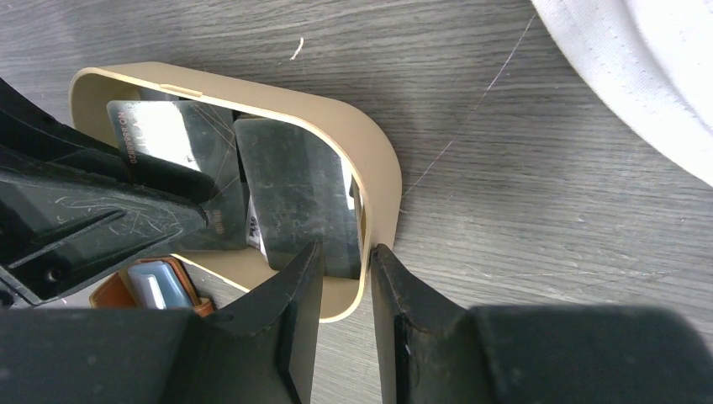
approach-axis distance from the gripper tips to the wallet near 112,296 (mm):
50
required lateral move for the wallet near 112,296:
left
